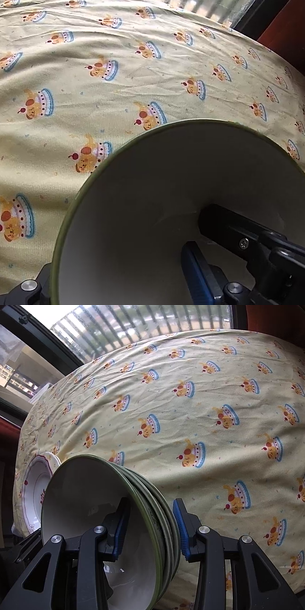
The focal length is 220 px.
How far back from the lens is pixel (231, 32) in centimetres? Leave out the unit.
40.7

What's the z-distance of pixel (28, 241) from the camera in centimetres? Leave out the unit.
14.3

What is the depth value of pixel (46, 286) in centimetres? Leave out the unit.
6.4

